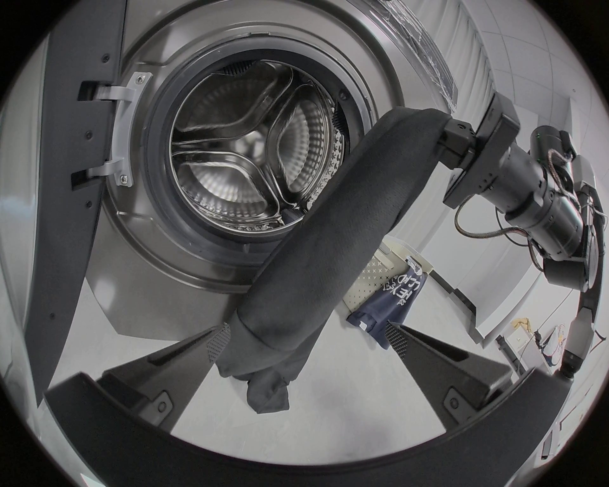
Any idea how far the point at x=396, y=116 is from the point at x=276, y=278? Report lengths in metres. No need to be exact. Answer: around 0.18 m
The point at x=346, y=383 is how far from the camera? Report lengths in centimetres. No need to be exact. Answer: around 41 cm
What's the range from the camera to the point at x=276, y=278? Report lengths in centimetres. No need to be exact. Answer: around 15 cm
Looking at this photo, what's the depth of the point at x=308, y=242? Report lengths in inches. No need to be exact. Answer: around 6 in
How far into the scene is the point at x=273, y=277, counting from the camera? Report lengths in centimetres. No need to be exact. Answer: around 15 cm
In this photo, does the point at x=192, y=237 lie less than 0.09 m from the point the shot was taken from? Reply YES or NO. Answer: NO
